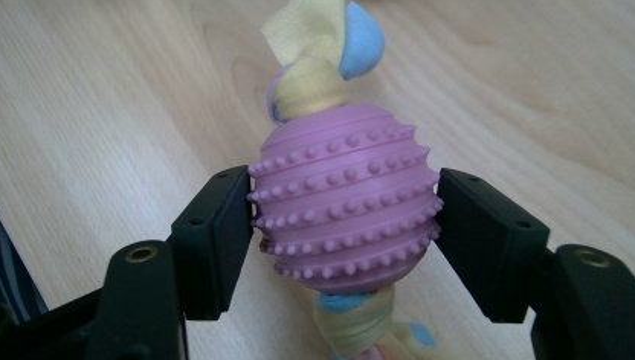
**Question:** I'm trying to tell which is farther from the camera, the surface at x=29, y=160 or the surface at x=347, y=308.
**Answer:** the surface at x=29, y=160

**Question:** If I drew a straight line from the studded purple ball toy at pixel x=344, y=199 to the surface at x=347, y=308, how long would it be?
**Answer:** 3.0 centimetres

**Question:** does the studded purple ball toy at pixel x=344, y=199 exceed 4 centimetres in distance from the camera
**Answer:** yes

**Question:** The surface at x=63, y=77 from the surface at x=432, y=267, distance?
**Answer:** 21.5 centimetres

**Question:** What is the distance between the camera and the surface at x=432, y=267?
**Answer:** 16.0 centimetres

